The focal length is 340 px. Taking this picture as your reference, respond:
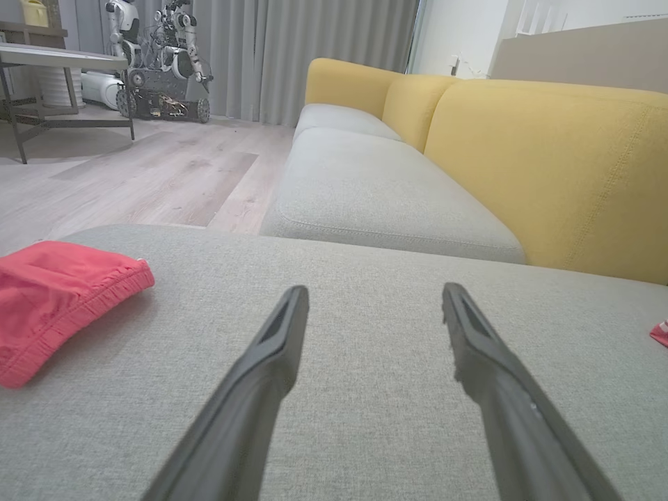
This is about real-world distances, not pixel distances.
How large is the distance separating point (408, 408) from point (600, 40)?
1337 mm

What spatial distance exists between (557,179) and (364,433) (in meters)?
0.701

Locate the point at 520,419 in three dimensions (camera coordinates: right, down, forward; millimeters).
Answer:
(34, 31, 56)

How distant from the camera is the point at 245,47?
132.59 inches

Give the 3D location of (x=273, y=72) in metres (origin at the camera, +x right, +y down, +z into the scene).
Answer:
(-0.585, -1.747, 3.465)

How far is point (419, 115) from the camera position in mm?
1712

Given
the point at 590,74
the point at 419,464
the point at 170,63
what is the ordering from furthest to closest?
the point at 170,63, the point at 590,74, the point at 419,464

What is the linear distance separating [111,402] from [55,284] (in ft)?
0.299

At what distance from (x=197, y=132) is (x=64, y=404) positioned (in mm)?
2855

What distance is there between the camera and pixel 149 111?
2.924 meters

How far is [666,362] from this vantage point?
30.7cm

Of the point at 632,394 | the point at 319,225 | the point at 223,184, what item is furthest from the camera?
the point at 223,184

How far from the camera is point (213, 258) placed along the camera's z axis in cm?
40.4

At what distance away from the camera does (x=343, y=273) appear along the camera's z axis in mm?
399

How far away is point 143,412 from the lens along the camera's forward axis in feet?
0.731

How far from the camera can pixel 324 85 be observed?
2779mm

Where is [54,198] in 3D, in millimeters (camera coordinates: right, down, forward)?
(-1038, -192, 1362)

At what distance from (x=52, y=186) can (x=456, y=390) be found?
68.40 inches

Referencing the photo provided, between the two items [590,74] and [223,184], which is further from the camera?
[223,184]

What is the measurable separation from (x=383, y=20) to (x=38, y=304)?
12.608ft

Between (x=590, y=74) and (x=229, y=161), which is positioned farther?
(x=229, y=161)

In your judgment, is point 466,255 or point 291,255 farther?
point 466,255

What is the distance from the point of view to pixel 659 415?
247 mm
